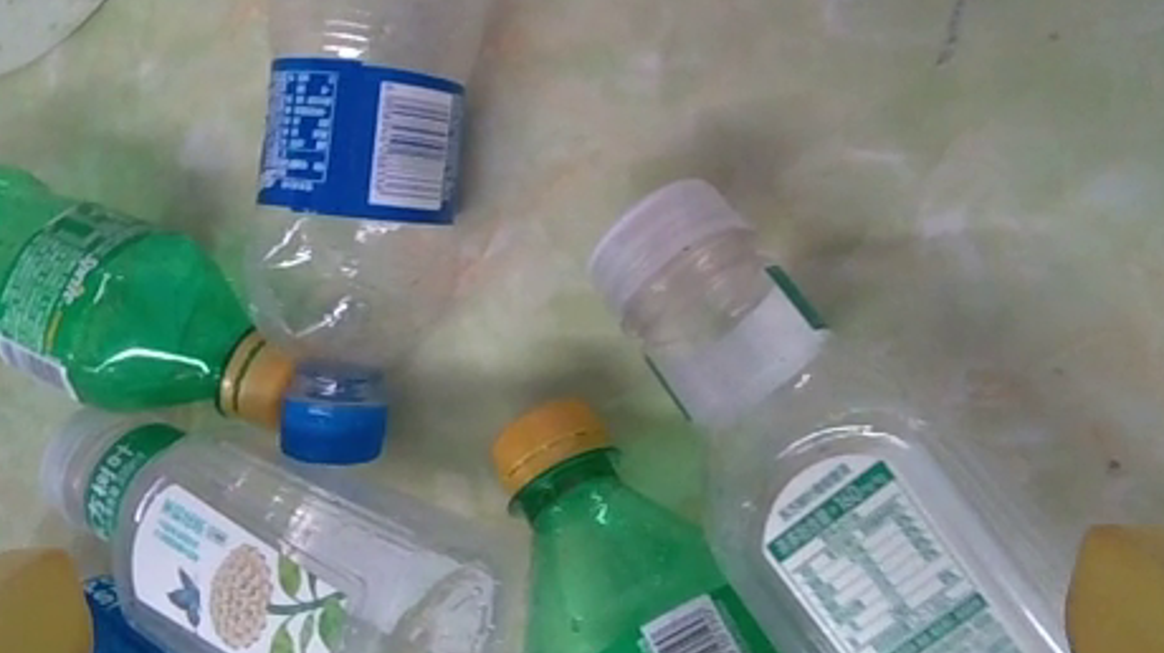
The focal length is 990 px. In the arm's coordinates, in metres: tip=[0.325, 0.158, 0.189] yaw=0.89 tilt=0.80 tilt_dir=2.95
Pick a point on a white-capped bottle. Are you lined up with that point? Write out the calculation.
White-capped bottle: at (861, 535)
Where the gripper would land if lowered vertically: (827, 513)
Offset right in the image ≈ 0.006 m
Offset up in the image ≈ -0.004 m
Image right, in the arm's axes = (cos(yaw), sin(yaw)) = (cos(0.89), sin(0.89)) = (0.629, 0.777)
Image up, in the arm's axes = (-sin(yaw), cos(yaw)) = (-0.777, 0.629)
Move = offset right · image right + offset up · image up = 0.006 · (0.629, 0.777) + (-0.004) · (-0.777, 0.629) = (0.007, 0.002) m
New position = tip + move = (0.325, 0.158) + (0.007, 0.002) = (0.332, 0.160) m
Distance to move = √(0.007² + 0.002²) = 0.007 m
Lined up (within 0.02 m)? 0.007 < 0.02, so yes
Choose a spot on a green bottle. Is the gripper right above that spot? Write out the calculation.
Green bottle: at (102, 302)
Where the gripper would land if lowered vertically: (827, 513)
Offset right in the image ≈ -0.213 m
Offset up in the image ≈ 0.059 m
Image right, in the arm's axes = (cos(yaw), sin(yaw)) = (cos(0.89), sin(0.89)) = (0.629, 0.777)
Image up, in the arm's axes = (-sin(yaw), cos(yaw)) = (-0.777, 0.629)
Move = offset right · image right + offset up · image up = -0.213 · (0.629, 0.777) + 0.059 · (-0.777, 0.629) = (-0.180, -0.128) m
New position = tip + move = (0.325, 0.158) + (-0.180, -0.128) = (0.145, 0.030) m
Distance to move = √((-0.180)² + (-0.128)²) = 0.221 m
Lined up (within 0.02 m)? 0.221 ≥ 0.02, so no
